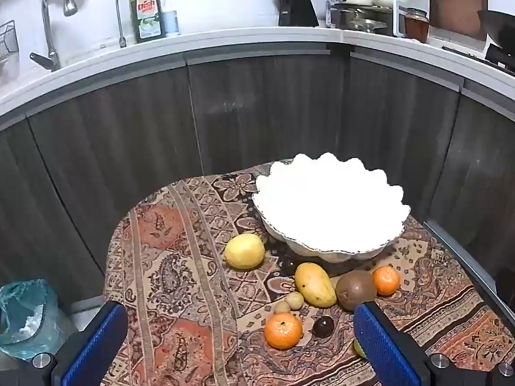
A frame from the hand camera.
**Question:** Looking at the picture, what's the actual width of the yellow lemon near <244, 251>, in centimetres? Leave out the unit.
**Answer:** 6.5

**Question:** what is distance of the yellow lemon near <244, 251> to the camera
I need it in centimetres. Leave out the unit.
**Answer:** 41.1

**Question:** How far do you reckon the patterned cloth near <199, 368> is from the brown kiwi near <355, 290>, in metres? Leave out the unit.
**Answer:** 0.228

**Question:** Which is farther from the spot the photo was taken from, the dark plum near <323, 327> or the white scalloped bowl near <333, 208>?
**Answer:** white scalloped bowl

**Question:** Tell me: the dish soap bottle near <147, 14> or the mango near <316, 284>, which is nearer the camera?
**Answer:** mango

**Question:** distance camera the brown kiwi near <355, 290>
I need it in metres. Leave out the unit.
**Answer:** 0.338

